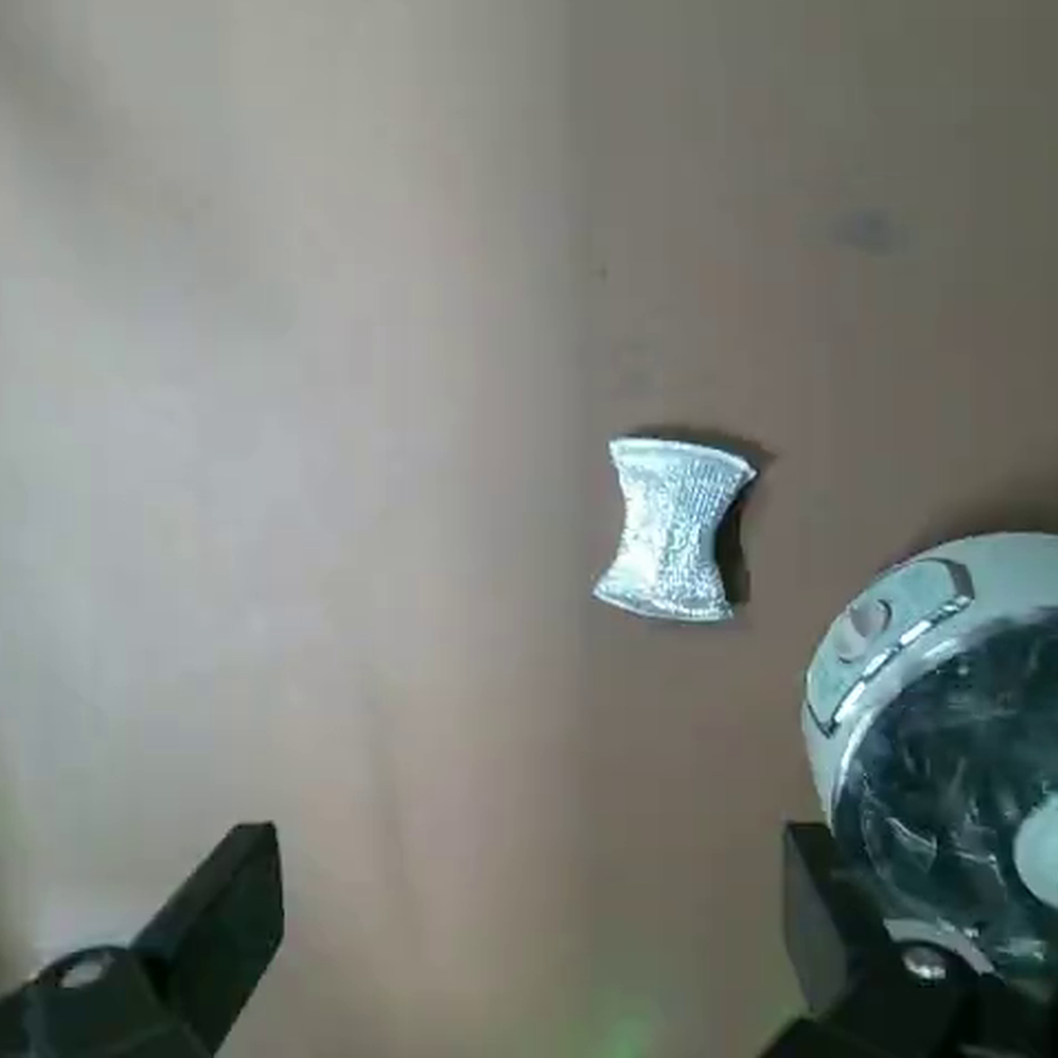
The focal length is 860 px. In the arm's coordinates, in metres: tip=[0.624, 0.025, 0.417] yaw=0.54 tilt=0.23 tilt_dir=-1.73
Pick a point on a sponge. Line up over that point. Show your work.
Sponge: pixel (673, 530)
Spot straight below the gripper: (671, 433)
Gap right in the image ~ 0.003 m
Gap up in the image ~ -0.060 m
Image right, in the arm's axes = (cos(yaw), sin(yaw)) = (cos(0.54), sin(0.54)) = (0.858, 0.514)
Image up, in the arm's axes = (-sin(yaw), cos(yaw)) = (-0.514, 0.858)
Move = gap right * image right + gap up * image up = 0.003 * (0.858, 0.514) + (-0.060) * (-0.514, 0.858) = (0.033, -0.050) m
Target = tip + move = (0.624, 0.025) + (0.033, -0.050) = (0.657, -0.025) m
Length of the move = sqrt(0.033**2 + (-0.050)**2) = 0.060 m
Lined up to begin with (within 0.02 m)? 0.060 >= 0.02, so no
